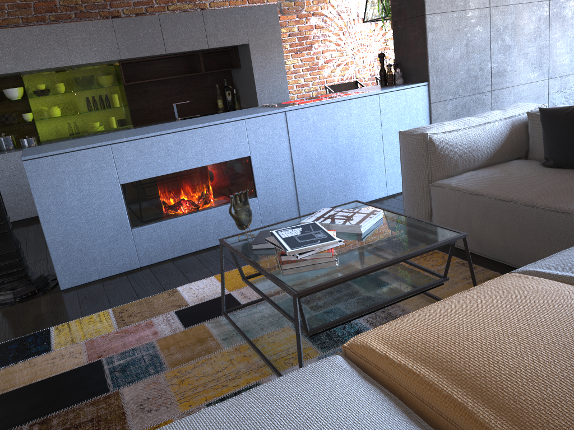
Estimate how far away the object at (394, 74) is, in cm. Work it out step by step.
Endpoints: (395, 61), (395, 85)
Physical size ~ 20.2 cm
Apparent size = 85 - 61 = 24 px
Focal length ~ 500 px
Distance from the camera = focal length * physical size / apparent size = 500 * 20.2 / 24 = 420.8 cm
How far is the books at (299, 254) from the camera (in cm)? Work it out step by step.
Endpoints: (265, 240), (343, 243)
Physical size ~ 29.5 cm
Apparent size = sqrt((343 - 265)**2 + (243 - 240)**2) = 78 px
Distance from the camera = focal length * physical size / apparent size = 500 * 29.5 / 78 = 189.1 cm
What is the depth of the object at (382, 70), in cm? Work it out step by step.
Endpoints: (381, 52), (384, 86)
Physical size ~ 28.7 cm
Apparent size = sqrt((384 - 381)**2 + (86 - 52)**2) = 34 px
Distance from the camera = focal length * physical size / apparent size = 500 * 28.7 / 34 = 422.1 cm
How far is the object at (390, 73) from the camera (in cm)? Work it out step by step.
Endpoints: (389, 63), (390, 85)
Physical size ~ 18.7 cm
Apparent size = sqrt((390 - 389)**2 + (85 - 63)**2) = 22 px
Distance from the camera = focal length * physical size / apparent size = 500 * 18.7 / 22 = 425.0 cm
